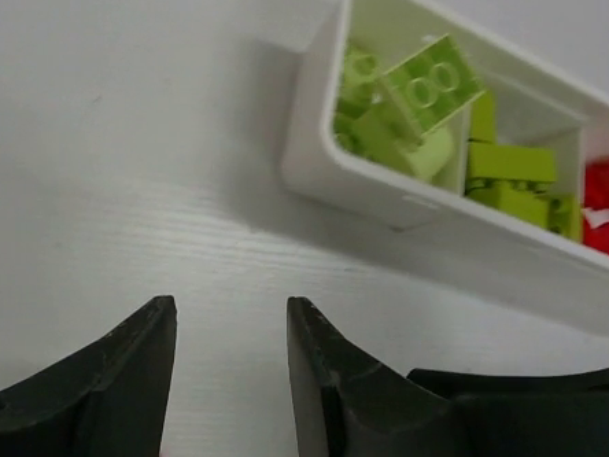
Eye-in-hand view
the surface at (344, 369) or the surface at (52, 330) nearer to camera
The surface at (344, 369)

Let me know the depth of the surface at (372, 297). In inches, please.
Approximately 11.2 inches

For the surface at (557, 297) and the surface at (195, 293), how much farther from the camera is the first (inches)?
Approximately 4.4 inches

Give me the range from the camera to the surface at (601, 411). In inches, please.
Approximately 1.4 inches

